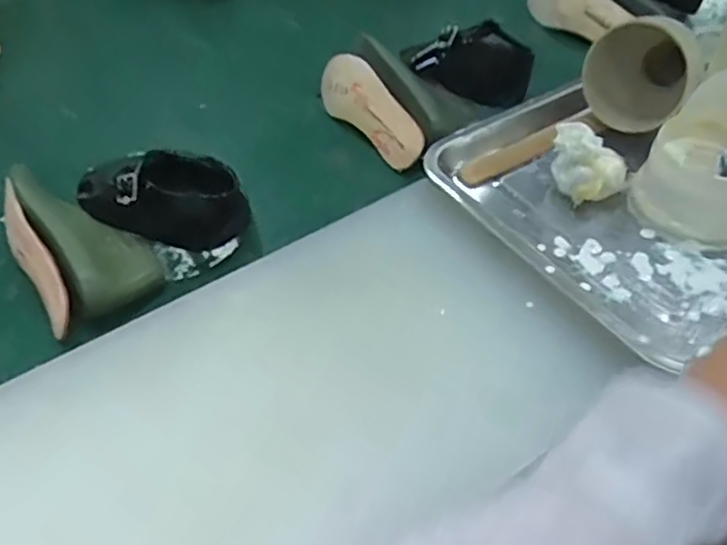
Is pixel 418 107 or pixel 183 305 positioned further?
pixel 418 107

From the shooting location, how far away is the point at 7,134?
74.6 centimetres

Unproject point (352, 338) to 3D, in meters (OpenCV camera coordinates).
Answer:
(-0.007, 0.045, 0.458)

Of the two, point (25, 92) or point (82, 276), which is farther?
point (25, 92)

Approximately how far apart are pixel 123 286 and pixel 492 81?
0.42 meters

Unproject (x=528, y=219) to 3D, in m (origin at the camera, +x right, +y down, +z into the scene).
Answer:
(0.128, -0.042, 0.517)

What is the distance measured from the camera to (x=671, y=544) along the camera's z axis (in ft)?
0.66

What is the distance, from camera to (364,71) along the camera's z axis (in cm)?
68.7

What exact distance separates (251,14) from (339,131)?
10.54 inches

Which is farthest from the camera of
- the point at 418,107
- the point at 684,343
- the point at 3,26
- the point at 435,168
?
the point at 3,26

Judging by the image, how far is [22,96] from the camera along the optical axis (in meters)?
0.78

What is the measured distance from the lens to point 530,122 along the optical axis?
567mm

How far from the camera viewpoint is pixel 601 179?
0.50 meters

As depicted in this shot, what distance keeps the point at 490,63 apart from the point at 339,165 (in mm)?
186

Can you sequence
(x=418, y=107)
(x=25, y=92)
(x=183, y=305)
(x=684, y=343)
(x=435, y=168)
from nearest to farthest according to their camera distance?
(x=684, y=343) → (x=183, y=305) → (x=435, y=168) → (x=418, y=107) → (x=25, y=92)

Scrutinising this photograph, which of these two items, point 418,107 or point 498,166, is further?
point 418,107

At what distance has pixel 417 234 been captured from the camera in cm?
49.4

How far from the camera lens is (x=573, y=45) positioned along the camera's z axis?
0.81 metres

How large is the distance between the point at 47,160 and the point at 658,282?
0.62m

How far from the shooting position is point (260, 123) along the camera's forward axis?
0.72 metres

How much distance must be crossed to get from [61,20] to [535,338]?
801 millimetres

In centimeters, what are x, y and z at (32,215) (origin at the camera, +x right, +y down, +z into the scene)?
(-27.1, -4.7, 54.3)

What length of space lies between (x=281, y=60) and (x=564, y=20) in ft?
1.15
